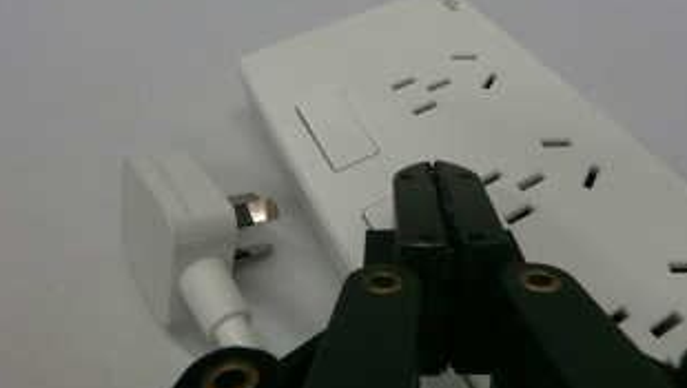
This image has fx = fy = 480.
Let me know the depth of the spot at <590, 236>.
approximately 4.3 in

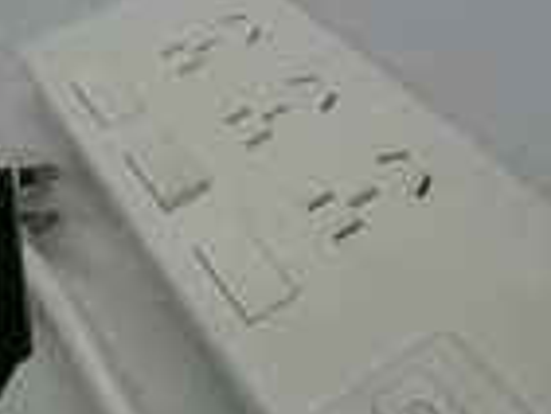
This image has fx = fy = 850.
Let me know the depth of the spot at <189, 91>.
approximately 10.1 in

